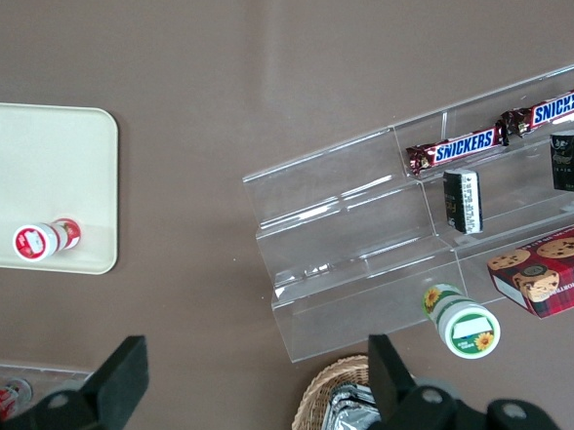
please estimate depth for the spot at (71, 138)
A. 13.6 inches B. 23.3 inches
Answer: B
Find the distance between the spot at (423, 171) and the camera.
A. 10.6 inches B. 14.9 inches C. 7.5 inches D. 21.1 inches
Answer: D
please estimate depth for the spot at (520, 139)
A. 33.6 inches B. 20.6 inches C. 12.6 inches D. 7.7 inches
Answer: B
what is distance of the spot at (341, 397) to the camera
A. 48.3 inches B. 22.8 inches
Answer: B
